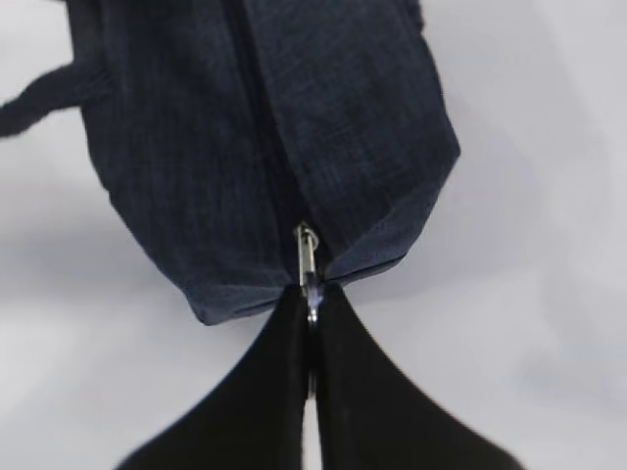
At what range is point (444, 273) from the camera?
0.31 metres

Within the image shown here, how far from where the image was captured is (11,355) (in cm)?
29.4

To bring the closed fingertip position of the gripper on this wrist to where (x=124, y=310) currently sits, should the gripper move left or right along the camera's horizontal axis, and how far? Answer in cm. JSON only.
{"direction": "left", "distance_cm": 11.8}

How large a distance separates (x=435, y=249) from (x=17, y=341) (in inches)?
10.50

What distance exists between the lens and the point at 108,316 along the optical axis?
300mm

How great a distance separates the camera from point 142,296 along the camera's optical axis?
30.3cm

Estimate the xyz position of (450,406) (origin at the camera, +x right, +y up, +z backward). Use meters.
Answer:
(0.083, -0.117, -0.298)

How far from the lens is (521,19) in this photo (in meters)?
0.34

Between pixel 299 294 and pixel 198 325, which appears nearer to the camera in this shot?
pixel 299 294

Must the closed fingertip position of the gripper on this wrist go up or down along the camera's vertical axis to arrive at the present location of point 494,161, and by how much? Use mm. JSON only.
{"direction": "up", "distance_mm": 63}

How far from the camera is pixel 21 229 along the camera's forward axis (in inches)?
12.12

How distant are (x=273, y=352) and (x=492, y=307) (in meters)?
0.26

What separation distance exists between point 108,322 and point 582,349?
29.8cm

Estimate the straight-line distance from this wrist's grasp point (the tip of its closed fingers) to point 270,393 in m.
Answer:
0.05

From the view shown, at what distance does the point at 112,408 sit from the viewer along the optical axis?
29.1cm

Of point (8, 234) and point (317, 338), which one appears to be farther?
point (8, 234)

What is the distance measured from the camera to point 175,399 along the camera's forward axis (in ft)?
0.96

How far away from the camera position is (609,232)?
32.1 cm

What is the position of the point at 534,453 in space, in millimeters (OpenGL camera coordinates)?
(134, -145, -296)

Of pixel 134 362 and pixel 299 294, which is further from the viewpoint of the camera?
pixel 134 362

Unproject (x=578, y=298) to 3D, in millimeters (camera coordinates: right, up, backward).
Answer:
(170, -52, -313)

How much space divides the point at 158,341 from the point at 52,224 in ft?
0.33

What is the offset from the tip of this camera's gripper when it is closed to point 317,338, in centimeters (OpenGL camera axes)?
(0.2, 0.0, 1.9)

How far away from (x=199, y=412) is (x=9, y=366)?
288 millimetres

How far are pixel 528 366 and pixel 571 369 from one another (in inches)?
1.08
